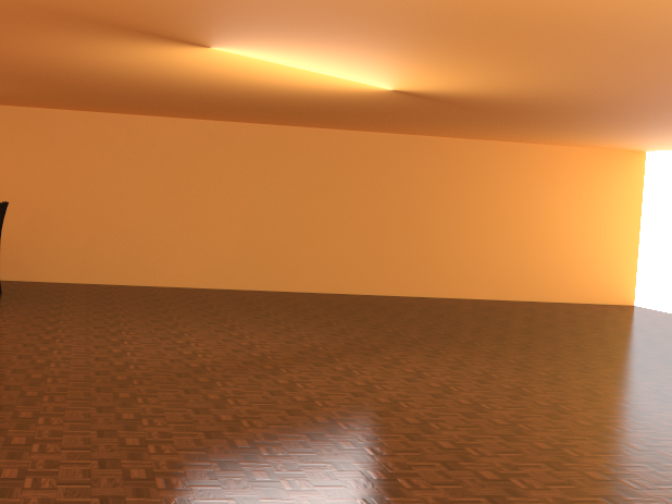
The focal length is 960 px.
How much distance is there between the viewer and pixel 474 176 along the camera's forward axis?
1048 centimetres

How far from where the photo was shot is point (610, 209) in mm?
10907

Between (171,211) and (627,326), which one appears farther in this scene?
(171,211)

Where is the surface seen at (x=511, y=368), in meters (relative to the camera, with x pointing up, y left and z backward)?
(-0.71, -1.07, -6.01)

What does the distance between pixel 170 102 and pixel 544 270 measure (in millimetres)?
4770

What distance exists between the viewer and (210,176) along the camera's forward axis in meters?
9.76

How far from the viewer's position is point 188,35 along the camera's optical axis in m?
4.62

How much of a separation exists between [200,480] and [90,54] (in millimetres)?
3088

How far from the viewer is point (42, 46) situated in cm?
519

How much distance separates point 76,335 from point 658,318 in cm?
606

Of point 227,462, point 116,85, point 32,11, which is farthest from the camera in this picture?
point 116,85

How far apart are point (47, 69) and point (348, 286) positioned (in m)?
4.75

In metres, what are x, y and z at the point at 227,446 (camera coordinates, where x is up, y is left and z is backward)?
(-0.74, 0.41, -3.65)

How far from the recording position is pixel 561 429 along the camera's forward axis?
4388 mm

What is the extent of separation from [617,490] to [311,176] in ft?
22.5

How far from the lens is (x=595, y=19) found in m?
3.80

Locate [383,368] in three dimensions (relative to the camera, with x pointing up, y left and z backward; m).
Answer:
(-0.68, -0.27, -5.68)

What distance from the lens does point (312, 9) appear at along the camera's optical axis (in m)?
3.85

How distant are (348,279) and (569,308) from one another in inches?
90.5

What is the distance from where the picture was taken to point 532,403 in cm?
495

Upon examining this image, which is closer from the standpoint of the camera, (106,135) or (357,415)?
(357,415)

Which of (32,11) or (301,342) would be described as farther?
(301,342)

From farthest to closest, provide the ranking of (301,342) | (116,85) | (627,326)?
(627,326)
(116,85)
(301,342)
